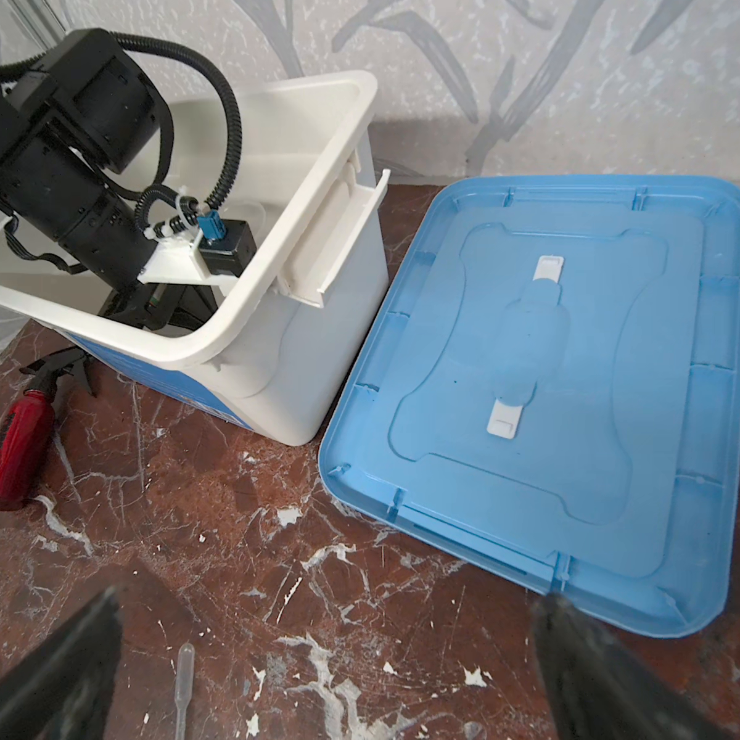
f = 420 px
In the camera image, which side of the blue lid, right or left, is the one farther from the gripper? right
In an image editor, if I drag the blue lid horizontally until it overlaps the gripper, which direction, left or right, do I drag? left
